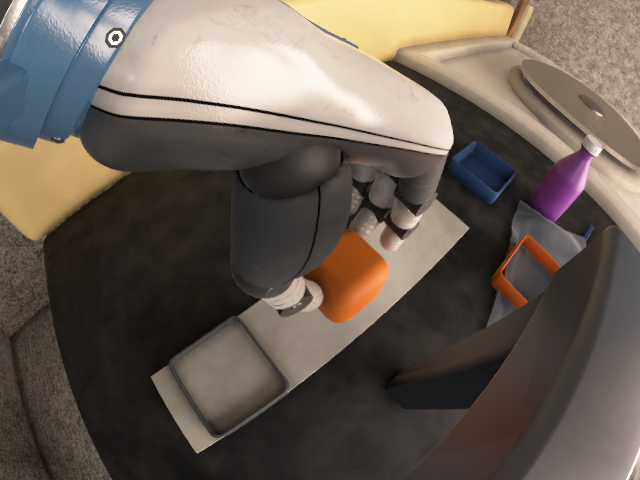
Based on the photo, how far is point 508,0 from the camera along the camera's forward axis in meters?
1.488

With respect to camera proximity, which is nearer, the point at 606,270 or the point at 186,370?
the point at 606,270

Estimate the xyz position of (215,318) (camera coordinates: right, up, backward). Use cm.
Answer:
(-12.6, -9.4, -32.3)

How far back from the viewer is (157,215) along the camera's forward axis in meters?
0.404

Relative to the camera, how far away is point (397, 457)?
0.239m

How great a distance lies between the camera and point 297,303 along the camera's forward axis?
0.170 metres

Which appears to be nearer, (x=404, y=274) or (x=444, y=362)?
(x=444, y=362)

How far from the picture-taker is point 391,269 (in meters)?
0.337

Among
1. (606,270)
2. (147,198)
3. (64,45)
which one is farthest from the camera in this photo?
(147,198)

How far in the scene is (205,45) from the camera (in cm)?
4.2

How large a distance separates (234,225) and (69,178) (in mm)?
496

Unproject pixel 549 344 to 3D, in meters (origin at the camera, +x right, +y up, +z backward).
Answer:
(0.059, -0.027, -0.054)

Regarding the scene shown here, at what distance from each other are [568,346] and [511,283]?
1.182 ft

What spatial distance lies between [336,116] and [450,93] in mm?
734

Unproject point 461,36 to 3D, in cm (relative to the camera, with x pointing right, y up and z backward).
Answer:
(54.2, 78.0, -81.8)

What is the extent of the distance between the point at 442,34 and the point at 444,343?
0.975 meters

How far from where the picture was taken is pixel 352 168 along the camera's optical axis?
0.227m

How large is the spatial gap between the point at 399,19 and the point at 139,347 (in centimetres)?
90.6

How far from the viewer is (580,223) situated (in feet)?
1.351

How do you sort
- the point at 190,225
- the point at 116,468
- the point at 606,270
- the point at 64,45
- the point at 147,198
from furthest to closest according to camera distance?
1. the point at 147,198
2. the point at 190,225
3. the point at 116,468
4. the point at 606,270
5. the point at 64,45

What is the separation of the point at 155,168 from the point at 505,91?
0.972 metres

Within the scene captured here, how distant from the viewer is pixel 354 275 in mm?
207

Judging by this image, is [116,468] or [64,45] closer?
[64,45]
